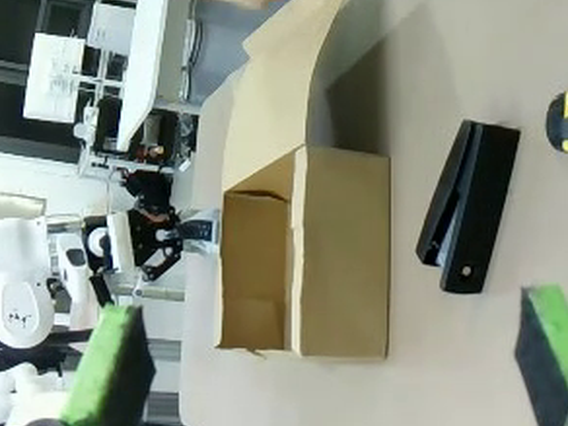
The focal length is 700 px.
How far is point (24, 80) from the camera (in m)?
6.14
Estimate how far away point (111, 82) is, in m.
4.74
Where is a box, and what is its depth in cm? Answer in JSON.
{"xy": [306, 207], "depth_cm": 59.0}
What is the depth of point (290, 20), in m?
0.76
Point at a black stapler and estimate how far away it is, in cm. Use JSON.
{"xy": [469, 197], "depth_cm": 46.6}
